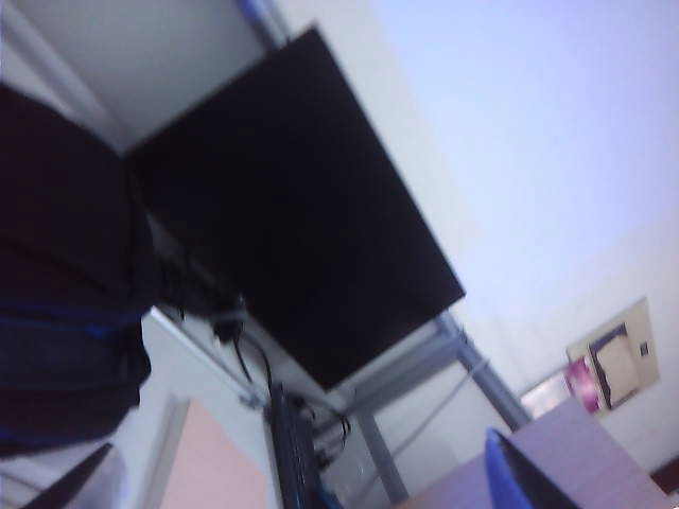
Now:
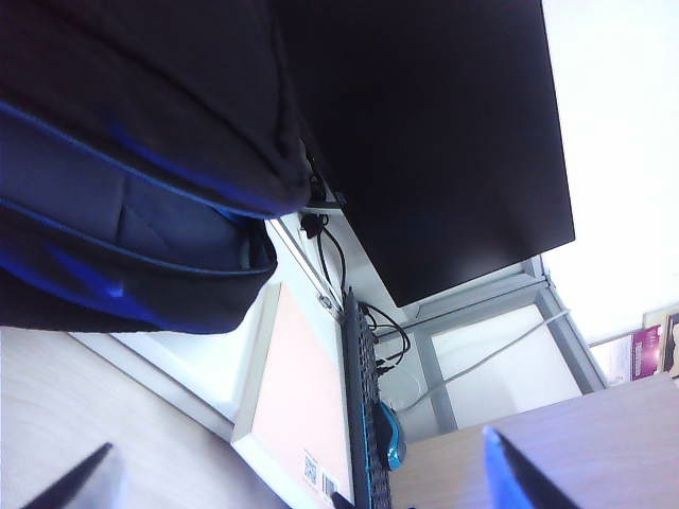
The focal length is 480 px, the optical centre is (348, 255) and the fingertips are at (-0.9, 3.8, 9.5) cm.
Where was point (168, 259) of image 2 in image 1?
[26, 381]
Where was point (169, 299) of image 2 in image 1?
[29, 416]
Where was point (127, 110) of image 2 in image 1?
out of view
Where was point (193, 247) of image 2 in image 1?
[61, 369]
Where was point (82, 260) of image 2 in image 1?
out of view
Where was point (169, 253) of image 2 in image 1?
[28, 377]
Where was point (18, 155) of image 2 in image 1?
out of view
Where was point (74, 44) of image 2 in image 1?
out of view
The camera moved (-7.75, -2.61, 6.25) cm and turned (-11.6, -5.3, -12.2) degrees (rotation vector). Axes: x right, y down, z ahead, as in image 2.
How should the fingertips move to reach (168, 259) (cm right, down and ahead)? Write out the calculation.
Same point in image 1: (26, 381)
Lens distortion: small
Corrected for the turn = (26, 381) rotated by (11.6, 5.3, 12.2) degrees = (84, 217)
Shift in x = 84 - 168 = -84 px
Pixels from centre = 84 - 348 = -264 px
Depth = (focal length * move right - pixels from centre * move ahead) / shift = (480 * (-7.75) - (-264) * 6.25) / (-84) = (-3720 - (-1650)) / (-84) = -2070 / (-84) = 24.6 cm
Right of the camera = (x - centre x) * depth / focal length = (168 - 348) * 24.6 / 480 = -9.2 cm
Down from the camera = (y - centre y) * depth / focal length = (259 - 255) * 24.6 / 480 = 0.2 cm
Offset = (right, down, depth) - fingertips = (-9.2, 0.2, 24.6) - (-0.9, 3.8, 9.5) = (-8.3, -3.6, 15.1) cm
Is that point where the fingertips would close? no
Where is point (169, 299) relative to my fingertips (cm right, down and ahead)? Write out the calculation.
Same point in image 1: (29, 416)
Lens distortion: small
Corrected for the turn = (29, 416) rotated by (11.6, 5.3, 12.2) degrees = (84, 249)
Shift in x = 84 - 169 = -85 px
Pixels from centre = 84 - 348 = -264 px
Depth = (focal length * move right - pixels from centre * move ahead) / shift = (480 * (-7.75) - (-264) * 6.25) / (-85) = (-3720 - (-1650)) / (-85) = -2070 / (-85) = 24.4 cm
Right of the camera = (x - centre x) * depth / focal length = (169 - 348) * 24.4 / 480 = -9.1 cm
Down from the camera = (y - centre y) * depth / focal length = (299 - 255) * 24.4 / 480 = 2.2 cm
Offset = (right, down, depth) - fingertips = (-9.1, 2.2, 24.4) - (-0.9, 3.8, 9.5) = (-8.2, -1.6, 14.9) cm
Is that point where the fingertips would close? no
